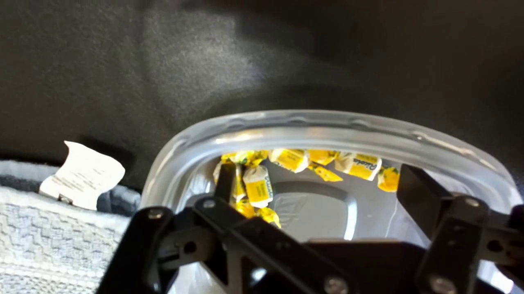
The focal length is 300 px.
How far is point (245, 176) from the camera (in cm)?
17.0
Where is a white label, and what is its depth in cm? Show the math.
Location: (90, 174)
Opposite edges: (71, 203), (94, 151)
Size in the image = sqrt((94 - 71)^2 + (203 - 151)^2) = 57 px
Actual size: about 3.1 cm
Distance from the camera = focal length * actual size / size in the image = 300 * 3.1 / 57 = 16.3 cm
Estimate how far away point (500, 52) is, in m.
0.16
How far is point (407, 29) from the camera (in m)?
0.15
